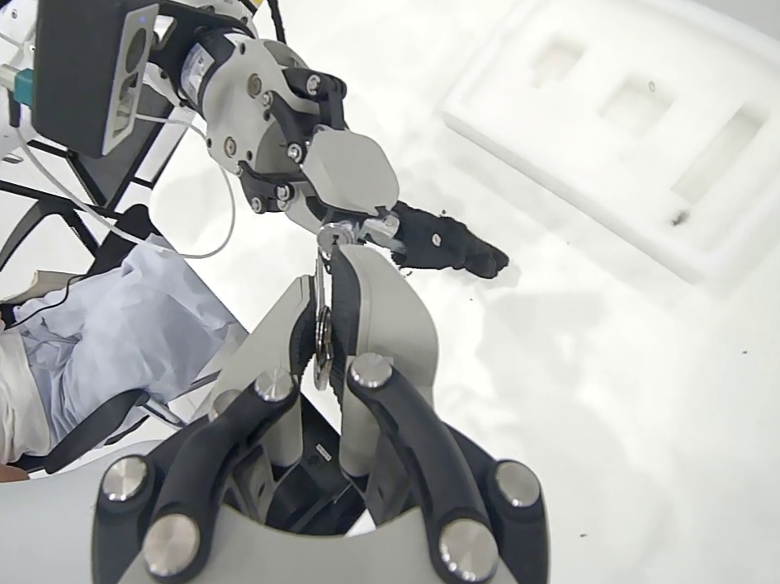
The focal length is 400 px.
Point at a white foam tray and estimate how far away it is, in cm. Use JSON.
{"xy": [679, 126], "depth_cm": 34.2}
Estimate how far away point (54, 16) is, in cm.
13.4
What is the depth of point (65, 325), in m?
0.80
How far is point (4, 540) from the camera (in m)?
0.30
